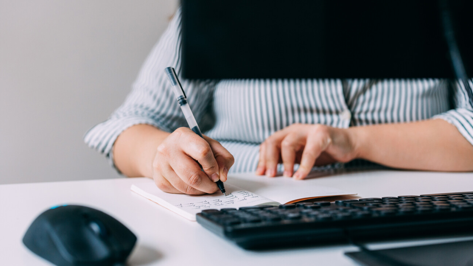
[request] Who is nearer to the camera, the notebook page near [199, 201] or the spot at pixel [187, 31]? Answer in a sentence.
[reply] The spot at pixel [187, 31] is closest.
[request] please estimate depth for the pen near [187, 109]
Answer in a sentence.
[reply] The pen near [187, 109] sits about 51.3 cm away.
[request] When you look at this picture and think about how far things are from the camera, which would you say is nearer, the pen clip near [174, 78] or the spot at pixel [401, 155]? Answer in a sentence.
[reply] The pen clip near [174, 78] is closer to the camera.
